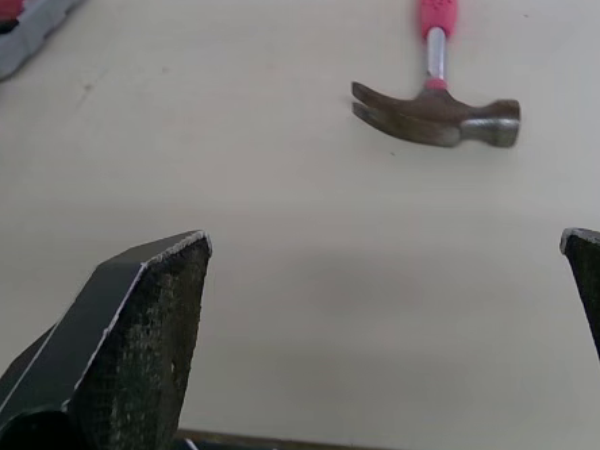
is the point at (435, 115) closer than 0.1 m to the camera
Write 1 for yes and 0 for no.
0
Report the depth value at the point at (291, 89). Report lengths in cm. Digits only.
26.5
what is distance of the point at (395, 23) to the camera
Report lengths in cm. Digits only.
29.2
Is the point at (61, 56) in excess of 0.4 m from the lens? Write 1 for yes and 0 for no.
0
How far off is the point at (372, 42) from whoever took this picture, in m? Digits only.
0.283
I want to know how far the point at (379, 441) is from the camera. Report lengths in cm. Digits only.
14.8
